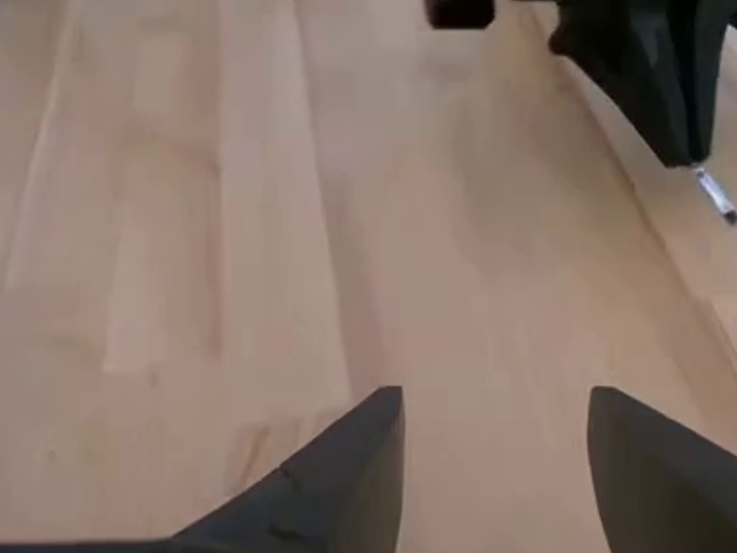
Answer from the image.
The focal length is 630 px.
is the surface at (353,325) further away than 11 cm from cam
yep
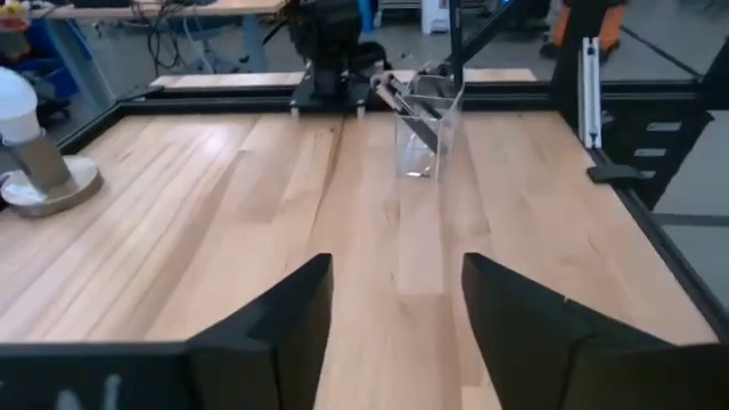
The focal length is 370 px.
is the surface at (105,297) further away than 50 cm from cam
nope
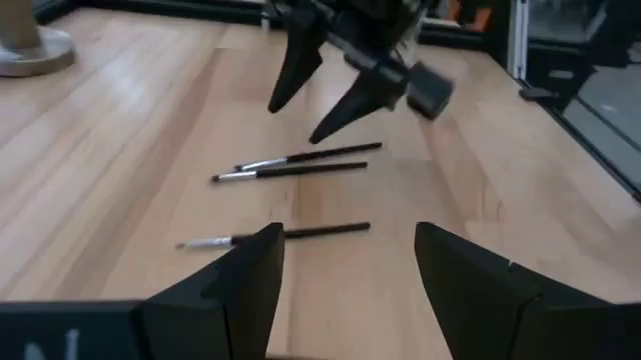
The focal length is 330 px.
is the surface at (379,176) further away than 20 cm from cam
yep
